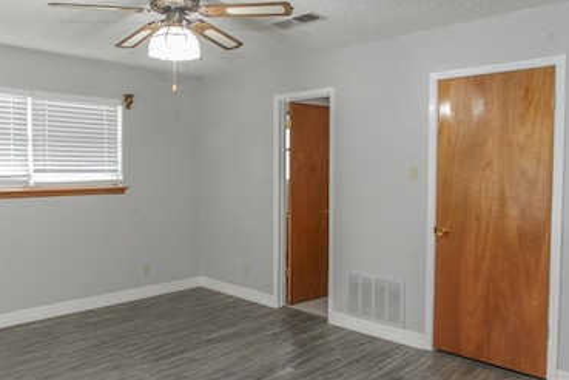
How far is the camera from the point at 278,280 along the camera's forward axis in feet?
16.9

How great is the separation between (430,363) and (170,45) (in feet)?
9.56

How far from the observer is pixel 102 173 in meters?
5.04

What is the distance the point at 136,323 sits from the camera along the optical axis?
4506 mm

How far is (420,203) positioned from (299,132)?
5.32 feet

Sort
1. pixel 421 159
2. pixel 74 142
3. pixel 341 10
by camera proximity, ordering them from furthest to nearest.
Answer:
pixel 74 142
pixel 421 159
pixel 341 10

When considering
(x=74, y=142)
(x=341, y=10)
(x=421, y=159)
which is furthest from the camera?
(x=74, y=142)

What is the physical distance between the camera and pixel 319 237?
18.1ft

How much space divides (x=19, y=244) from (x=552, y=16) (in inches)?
182

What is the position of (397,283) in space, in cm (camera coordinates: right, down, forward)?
(93, 78, 424)

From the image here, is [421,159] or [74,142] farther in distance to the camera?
[74,142]

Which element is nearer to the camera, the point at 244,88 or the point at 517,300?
the point at 517,300

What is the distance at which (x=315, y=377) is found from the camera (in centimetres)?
349

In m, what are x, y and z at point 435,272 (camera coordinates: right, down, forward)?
(1.18, 0.65, 4.02)

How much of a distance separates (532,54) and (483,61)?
0.33 metres

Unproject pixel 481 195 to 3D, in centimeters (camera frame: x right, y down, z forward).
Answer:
(143, 4, 377)

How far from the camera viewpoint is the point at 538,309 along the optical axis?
3538 millimetres

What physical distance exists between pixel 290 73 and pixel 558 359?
127 inches

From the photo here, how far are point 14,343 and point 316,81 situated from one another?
3501 mm

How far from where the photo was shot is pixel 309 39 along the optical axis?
4204 mm

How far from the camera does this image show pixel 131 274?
528 cm

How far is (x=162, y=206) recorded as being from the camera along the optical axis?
219 inches

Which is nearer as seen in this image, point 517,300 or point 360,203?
point 517,300
